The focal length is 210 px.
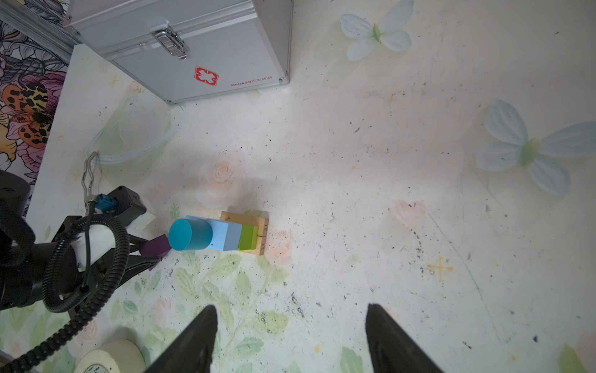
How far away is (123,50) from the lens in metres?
0.292

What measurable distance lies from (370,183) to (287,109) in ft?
0.555

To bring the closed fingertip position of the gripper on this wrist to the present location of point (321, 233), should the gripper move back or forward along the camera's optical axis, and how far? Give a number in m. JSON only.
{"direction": "forward", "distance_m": 0.191}

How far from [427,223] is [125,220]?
35.7 cm

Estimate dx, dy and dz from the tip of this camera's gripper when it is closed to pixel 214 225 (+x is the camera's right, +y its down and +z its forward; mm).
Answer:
(-86, -21, 139)

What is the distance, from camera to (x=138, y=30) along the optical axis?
26.1 centimetres

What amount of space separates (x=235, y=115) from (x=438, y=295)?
375mm

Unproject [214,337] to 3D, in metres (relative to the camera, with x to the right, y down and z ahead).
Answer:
(-0.033, 0.056, 0.090)

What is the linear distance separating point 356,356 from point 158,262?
1.069 ft

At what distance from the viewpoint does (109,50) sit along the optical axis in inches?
11.43

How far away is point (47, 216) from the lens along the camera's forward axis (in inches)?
18.67

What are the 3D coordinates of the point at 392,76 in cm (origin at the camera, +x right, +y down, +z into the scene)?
(14.1, -15.8, 29.2)

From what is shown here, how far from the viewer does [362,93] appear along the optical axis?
0.986 feet

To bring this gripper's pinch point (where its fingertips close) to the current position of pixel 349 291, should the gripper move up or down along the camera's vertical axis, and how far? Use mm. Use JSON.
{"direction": "down", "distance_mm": 59}

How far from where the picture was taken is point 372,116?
29.1 cm

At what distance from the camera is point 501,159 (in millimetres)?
239

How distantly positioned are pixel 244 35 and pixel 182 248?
245 millimetres

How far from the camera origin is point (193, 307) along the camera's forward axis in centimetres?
32.4

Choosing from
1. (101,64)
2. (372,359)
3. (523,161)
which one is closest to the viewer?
(372,359)

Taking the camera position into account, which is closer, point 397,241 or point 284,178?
point 397,241

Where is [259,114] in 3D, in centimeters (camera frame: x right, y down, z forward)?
(-5.4, -12.9, 34.7)

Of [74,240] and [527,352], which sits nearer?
[527,352]

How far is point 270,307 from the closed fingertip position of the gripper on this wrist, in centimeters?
21.6

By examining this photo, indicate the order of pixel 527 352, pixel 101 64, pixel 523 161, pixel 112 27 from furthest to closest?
1. pixel 101 64
2. pixel 112 27
3. pixel 523 161
4. pixel 527 352

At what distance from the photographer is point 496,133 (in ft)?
0.803

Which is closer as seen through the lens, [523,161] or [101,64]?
[523,161]

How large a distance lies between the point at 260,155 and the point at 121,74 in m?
0.423
